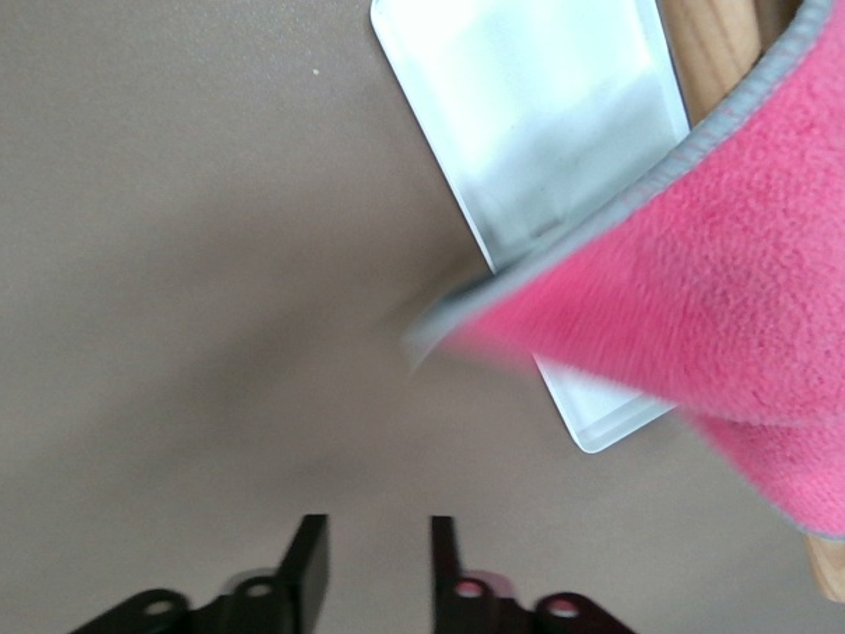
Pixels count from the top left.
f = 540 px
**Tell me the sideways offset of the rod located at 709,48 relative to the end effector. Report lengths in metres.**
right 0.068 metres

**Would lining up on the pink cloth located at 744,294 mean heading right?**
yes

